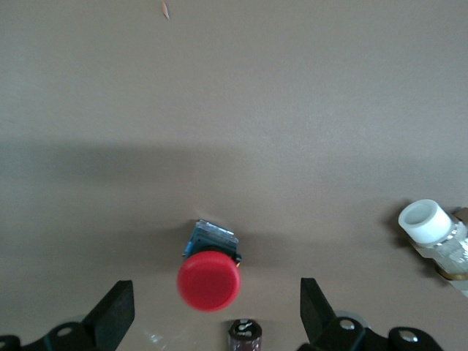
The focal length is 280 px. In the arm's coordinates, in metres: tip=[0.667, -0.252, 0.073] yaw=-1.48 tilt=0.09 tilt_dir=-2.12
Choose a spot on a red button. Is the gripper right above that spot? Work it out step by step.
Red button: at (209, 280)
Where the gripper would land: (218, 278)
Error right in the image ≈ -0.005 m
Error up in the image ≈ -0.002 m
Image right, in the arm's axes = (cos(yaw), sin(yaw)) = (cos(-1.48), sin(-1.48)) = (0.091, -0.996)
Image up, in the arm's axes = (-sin(yaw), cos(yaw)) = (0.996, 0.091)
Move = error right · image right + error up · image up = -0.005 · (0.091, -0.996) + (-0.002) · (0.996, 0.091) = (-0.002, 0.005) m
New position = tip + move = (0.667, -0.252) + (-0.002, 0.005) = (0.665, -0.247) m
Distance to move = √((-0.002)² + 0.005²) = 0.005 m
Lined up (within 0.02 m)? 0.005 < 0.02, so yes
